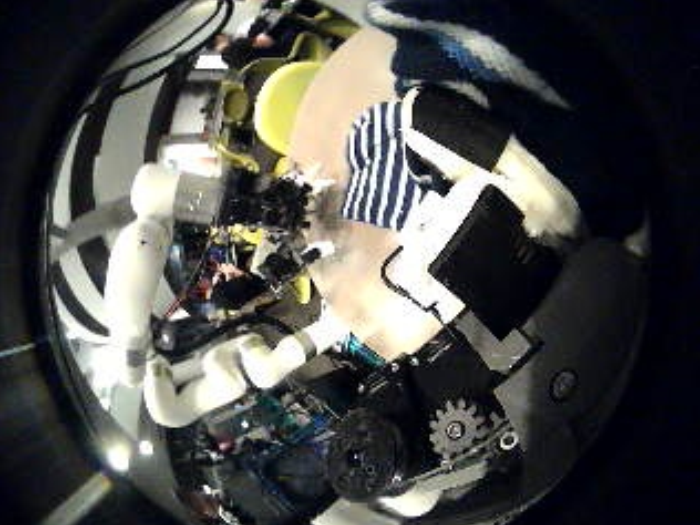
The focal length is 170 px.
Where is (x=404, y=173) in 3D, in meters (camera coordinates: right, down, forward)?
(0.090, -0.145, 0.247)

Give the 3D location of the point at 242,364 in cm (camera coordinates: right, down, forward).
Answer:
(-28.2, 27.2, 34.9)

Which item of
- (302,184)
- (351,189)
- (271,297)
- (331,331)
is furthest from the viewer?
(271,297)

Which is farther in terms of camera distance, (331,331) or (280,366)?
(331,331)

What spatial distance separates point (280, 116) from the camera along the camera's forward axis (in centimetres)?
47.2

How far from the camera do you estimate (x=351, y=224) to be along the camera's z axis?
36.0 centimetres

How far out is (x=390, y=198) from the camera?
0.274 meters

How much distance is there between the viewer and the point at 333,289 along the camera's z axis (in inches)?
17.62

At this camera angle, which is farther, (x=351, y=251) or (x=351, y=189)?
(x=351, y=251)

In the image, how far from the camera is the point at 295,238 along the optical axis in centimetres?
28.8

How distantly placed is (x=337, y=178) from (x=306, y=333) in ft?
1.432

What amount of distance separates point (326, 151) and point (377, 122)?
0.532ft

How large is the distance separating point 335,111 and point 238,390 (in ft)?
2.421

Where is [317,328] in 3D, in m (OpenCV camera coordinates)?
(-0.100, 0.209, 0.498)

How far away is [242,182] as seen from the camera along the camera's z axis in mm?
186

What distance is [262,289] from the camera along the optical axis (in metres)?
1.458

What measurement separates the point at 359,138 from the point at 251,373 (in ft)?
1.940

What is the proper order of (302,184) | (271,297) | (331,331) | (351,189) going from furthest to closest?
1. (271,297)
2. (331,331)
3. (351,189)
4. (302,184)

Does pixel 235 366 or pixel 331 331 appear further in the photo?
pixel 331 331

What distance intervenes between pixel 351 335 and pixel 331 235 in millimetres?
336

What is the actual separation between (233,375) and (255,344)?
10.6 centimetres

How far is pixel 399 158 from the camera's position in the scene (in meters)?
0.243

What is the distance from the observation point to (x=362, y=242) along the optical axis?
0.350 metres
